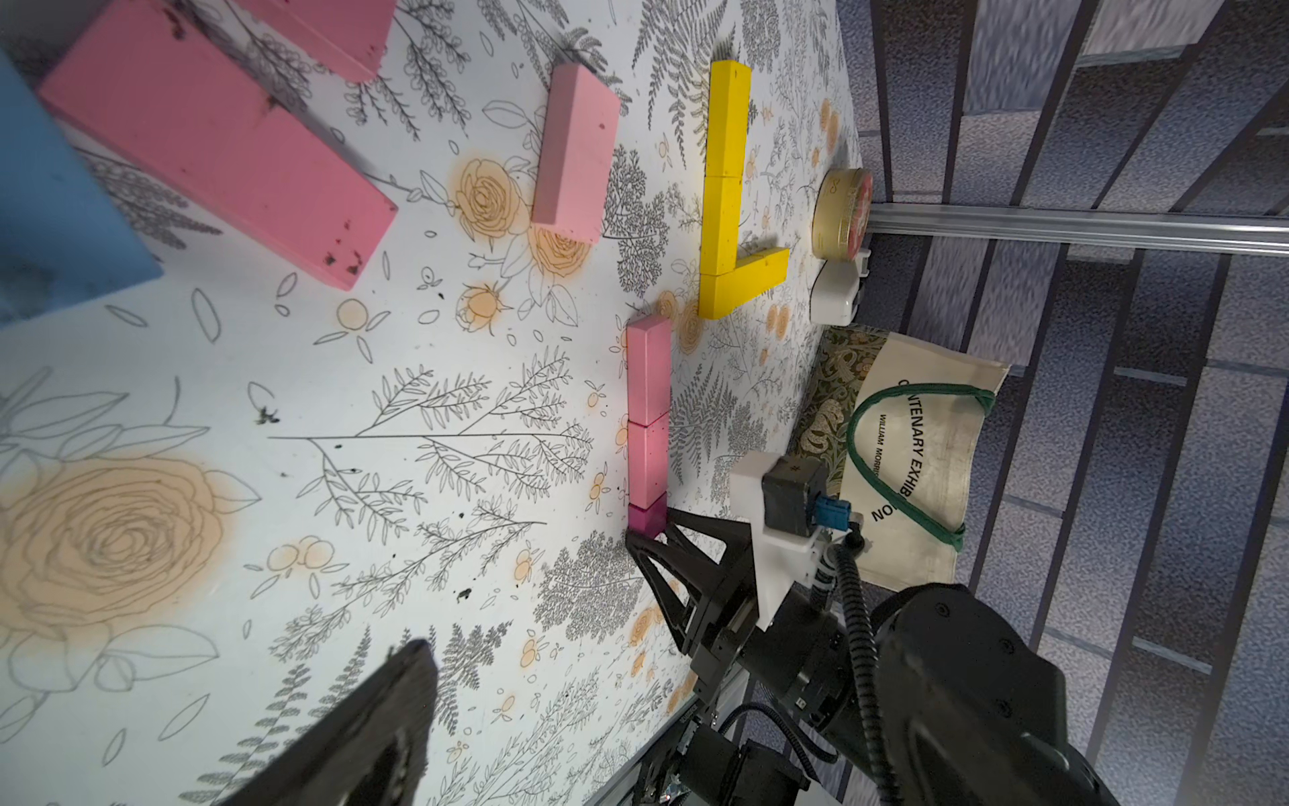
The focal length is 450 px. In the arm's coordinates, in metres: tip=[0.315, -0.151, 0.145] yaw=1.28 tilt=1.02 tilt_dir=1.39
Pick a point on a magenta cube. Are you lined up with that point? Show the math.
Magenta cube: pixel (646, 522)
Where the gripper would land if lowered straight down: (345, 484)
Offset right in the picture ≈ 0.168 m
Offset up in the picture ≈ -0.111 m
Picture right, in the arm's axes = (cos(yaw), sin(yaw)) = (cos(1.28), sin(1.28)) = (0.287, 0.958)
Picture up, in the arm's axes = (-sin(yaw), cos(yaw)) = (-0.958, 0.287)
Move = offset right × picture right + offset up × picture up = 0.168 × (0.287, 0.958) + (-0.111) × (-0.958, 0.287) = (0.155, 0.129) m
Goal = tip + move = (0.315, -0.151) + (0.155, 0.129) = (0.470, -0.022) m
Distance to move = √(0.155² + 0.129²) = 0.202 m
Lined up (within 0.02 m)? 0.202 ≥ 0.02, so no
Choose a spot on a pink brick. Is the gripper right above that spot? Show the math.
Pink brick: pixel (646, 331)
Where the gripper would land if lowered straight down: (345, 484)
Offset right in the picture ≈ 0.160 m
Offset up in the picture ≈ 0.020 m
Picture right, in the arm's axes = (cos(yaw), sin(yaw)) = (cos(1.28), sin(1.28)) = (0.287, 0.958)
Picture up, in the arm's axes = (-sin(yaw), cos(yaw)) = (-0.958, 0.287)
Move = offset right × picture right + offset up × picture up = 0.160 × (0.287, 0.958) + 0.020 × (-0.958, 0.287) = (0.027, 0.159) m
Goal = tip + move = (0.315, -0.151) + (0.027, 0.159) = (0.342, 0.008) m
Distance to move = √(0.027² + 0.159²) = 0.161 m
Lined up (within 0.02 m)? 0.161 ≥ 0.02, so no
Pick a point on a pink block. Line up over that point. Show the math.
Pink block: pixel (145, 85)
Where the gripper would land if lowered straight down: (345, 484)
Offset right in the picture ≈ -0.021 m
Offset up in the picture ≈ 0.104 m
Picture right, in the arm's axes = (cos(yaw), sin(yaw)) = (cos(1.28), sin(1.28)) = (0.287, 0.958)
Picture up, in the arm's axes = (-sin(yaw), cos(yaw)) = (-0.958, 0.287)
Move = offset right × picture right + offset up × picture up = -0.021 × (0.287, 0.958) + 0.104 × (-0.958, 0.287) = (-0.106, 0.010) m
Goal = tip + move = (0.315, -0.151) + (-0.106, 0.010) = (0.209, -0.141) m
Distance to move = √((-0.106)² + 0.010²) = 0.106 m
Lined up before moving (within 0.02 m)? 0.106 ≥ 0.02, so no
